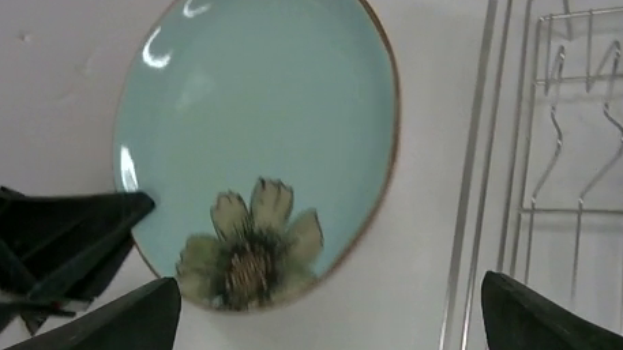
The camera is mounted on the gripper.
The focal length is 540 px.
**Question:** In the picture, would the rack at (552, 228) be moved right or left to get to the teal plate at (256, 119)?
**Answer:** left

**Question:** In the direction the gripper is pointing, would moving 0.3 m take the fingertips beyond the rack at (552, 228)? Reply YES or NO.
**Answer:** YES

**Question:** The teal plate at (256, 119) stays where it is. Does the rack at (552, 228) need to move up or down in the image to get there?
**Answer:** up

